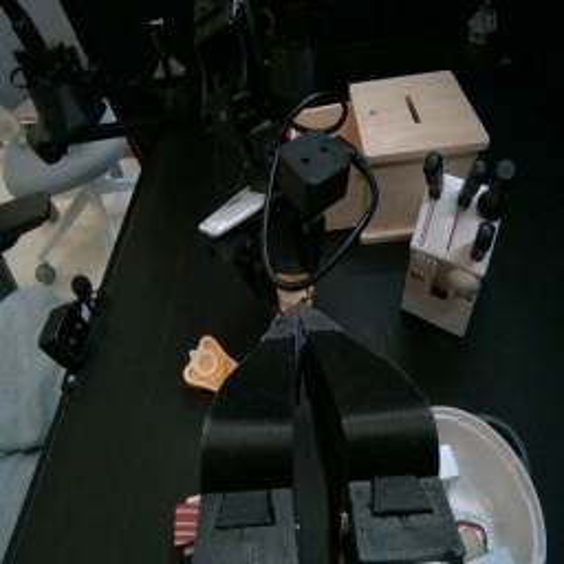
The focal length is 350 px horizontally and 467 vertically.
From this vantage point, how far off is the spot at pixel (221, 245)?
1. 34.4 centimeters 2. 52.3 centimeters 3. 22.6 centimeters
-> 1
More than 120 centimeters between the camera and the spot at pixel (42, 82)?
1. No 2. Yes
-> 1
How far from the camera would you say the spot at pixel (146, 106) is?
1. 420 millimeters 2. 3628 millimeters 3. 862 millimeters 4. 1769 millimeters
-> 3
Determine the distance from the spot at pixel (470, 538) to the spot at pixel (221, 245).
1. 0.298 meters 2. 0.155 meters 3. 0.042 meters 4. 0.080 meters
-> 1
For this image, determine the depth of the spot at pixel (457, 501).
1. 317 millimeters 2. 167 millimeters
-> 1
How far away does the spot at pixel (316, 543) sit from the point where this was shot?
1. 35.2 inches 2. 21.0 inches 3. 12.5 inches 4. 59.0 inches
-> 3
